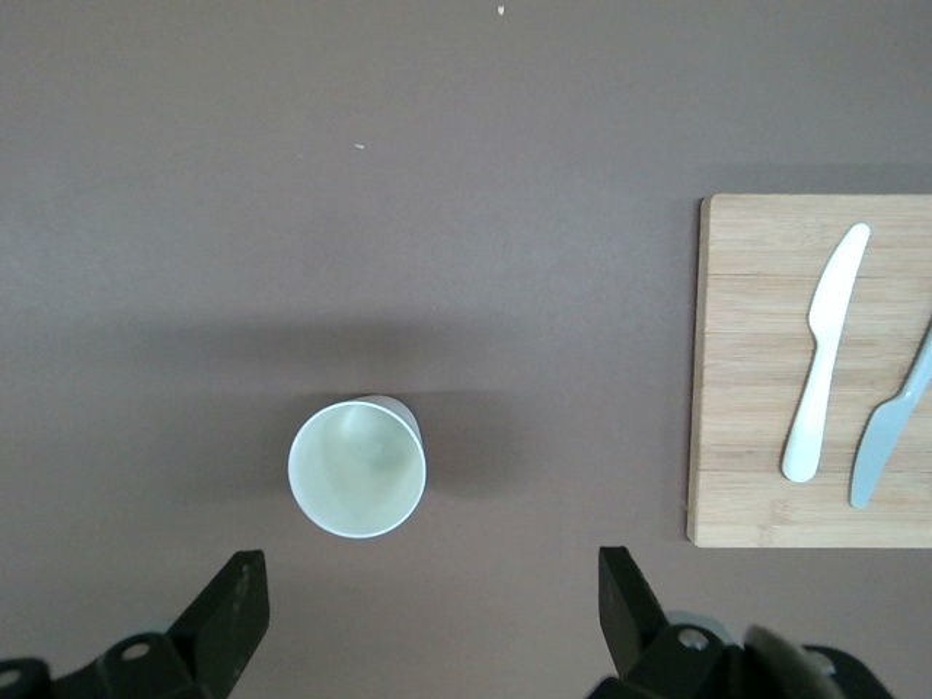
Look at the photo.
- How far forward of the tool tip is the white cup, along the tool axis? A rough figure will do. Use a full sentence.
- The forward distance from the fingertips along the approach axis to the white cup is 8 in.
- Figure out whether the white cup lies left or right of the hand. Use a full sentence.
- Relative to the gripper, the white cup is on the left.
